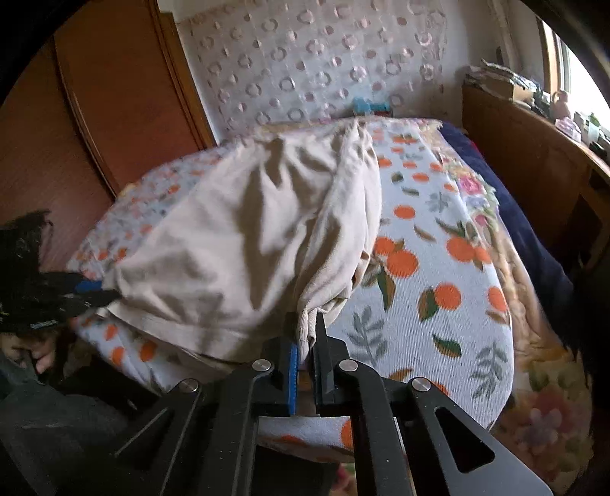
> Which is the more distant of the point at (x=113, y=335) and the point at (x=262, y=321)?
the point at (x=113, y=335)
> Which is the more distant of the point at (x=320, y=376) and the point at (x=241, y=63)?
the point at (x=241, y=63)
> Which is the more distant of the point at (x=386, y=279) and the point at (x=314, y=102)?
the point at (x=314, y=102)
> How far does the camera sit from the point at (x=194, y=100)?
~165.2 cm
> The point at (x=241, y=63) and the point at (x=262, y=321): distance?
~224.1 cm
